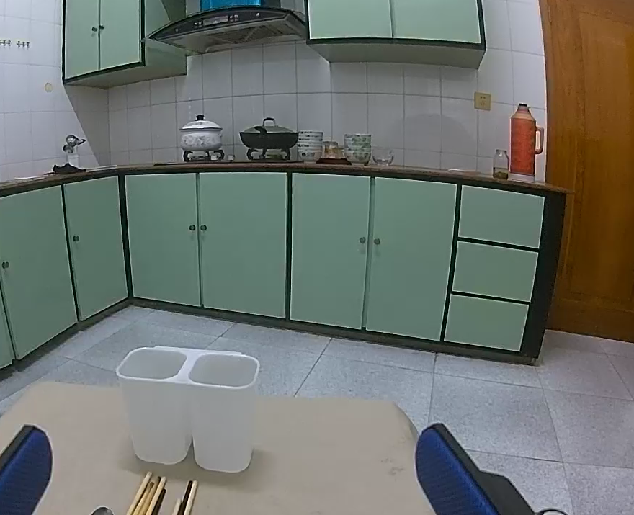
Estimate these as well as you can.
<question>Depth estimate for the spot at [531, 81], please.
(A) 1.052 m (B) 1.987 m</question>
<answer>B</answer>
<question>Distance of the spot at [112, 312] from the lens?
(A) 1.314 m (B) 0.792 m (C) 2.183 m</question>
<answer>C</answer>
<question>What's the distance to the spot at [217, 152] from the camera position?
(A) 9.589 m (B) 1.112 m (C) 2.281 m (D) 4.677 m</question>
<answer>C</answer>
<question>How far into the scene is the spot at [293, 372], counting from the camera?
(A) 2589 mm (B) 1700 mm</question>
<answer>B</answer>
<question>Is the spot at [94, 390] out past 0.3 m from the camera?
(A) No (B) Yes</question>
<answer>B</answer>
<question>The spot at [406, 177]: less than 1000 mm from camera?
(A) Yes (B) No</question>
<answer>B</answer>
